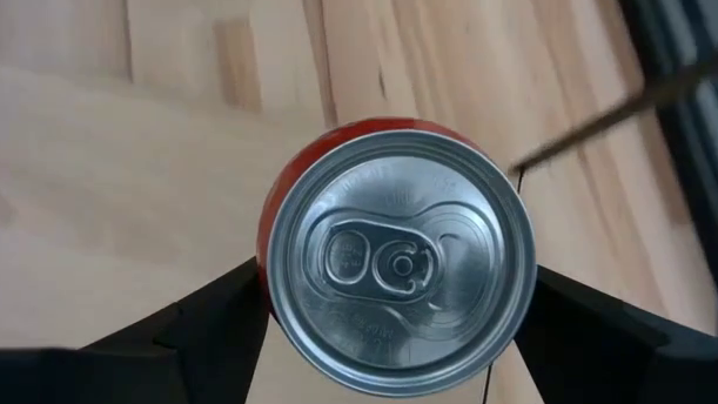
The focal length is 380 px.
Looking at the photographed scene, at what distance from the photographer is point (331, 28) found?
301mm

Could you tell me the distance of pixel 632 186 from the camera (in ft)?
0.937

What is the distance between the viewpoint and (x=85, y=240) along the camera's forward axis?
229mm

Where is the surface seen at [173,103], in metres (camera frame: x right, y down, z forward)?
(-0.122, -0.065, 0.248)

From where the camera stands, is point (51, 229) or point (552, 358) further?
point (51, 229)

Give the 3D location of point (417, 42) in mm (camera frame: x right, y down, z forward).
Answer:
(46, -126, 301)

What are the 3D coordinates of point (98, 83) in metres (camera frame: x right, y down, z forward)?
(-0.174, -0.079, 0.250)

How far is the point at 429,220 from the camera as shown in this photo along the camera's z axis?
0.274ft

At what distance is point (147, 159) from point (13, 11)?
192mm

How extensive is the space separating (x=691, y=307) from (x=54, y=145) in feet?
1.464

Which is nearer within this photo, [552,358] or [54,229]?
[552,358]

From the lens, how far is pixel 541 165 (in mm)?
285

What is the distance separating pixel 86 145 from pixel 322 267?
23.5 cm

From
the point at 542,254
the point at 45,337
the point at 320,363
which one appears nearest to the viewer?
the point at 320,363

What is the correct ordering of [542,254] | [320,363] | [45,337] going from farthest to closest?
[542,254]
[45,337]
[320,363]

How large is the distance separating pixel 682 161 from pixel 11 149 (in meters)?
0.461

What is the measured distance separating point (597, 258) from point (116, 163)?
33.4 centimetres

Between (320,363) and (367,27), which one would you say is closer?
(320,363)

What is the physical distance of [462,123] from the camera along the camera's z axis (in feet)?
0.947

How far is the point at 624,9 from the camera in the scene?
12.02 inches

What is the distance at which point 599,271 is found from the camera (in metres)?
0.274

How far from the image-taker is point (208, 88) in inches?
11.25

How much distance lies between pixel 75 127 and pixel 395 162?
0.252 meters
